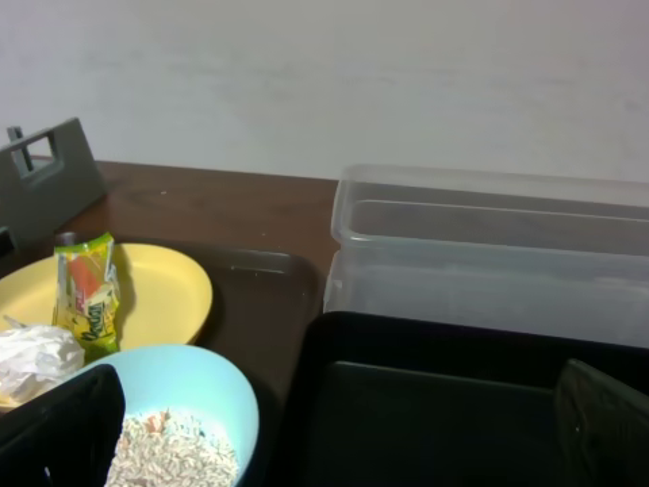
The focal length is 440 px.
<question>The light blue bowl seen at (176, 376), left of the hand or right of it?</question>
<answer>Should be left.</answer>
